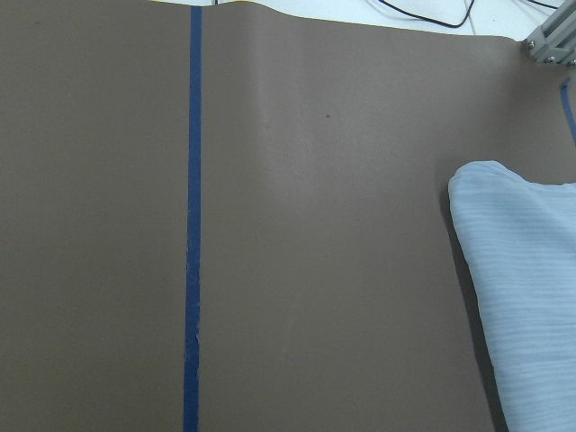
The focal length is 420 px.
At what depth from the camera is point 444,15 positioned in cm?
62.5

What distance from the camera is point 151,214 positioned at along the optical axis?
1.042ft

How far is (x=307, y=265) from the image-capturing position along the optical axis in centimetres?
32.9

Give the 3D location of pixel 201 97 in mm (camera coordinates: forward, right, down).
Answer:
(363, -76, -105)

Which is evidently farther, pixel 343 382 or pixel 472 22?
pixel 472 22

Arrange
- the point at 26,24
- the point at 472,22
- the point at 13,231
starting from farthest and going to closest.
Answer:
1. the point at 472,22
2. the point at 26,24
3. the point at 13,231

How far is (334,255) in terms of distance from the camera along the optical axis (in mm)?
337

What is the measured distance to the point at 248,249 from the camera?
0.323 metres

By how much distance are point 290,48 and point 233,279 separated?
234 millimetres

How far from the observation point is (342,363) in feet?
1.009

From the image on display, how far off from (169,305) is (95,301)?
1.94 inches

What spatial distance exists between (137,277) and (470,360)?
26.2 centimetres

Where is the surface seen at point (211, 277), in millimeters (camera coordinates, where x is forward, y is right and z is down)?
(310, -57, 44)

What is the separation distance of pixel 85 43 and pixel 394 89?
0.938ft

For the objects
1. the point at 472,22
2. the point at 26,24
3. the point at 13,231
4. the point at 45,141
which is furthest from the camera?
the point at 472,22

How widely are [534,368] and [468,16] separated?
1.736ft

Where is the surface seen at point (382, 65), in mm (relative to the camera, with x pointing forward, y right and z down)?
(422, 94, -154)

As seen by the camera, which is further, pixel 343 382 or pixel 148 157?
pixel 148 157

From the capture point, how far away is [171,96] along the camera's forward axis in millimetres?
358

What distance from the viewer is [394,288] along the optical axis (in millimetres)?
337

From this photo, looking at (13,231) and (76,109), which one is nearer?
(13,231)

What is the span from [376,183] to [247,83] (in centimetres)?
14.7

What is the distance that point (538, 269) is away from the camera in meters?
0.373
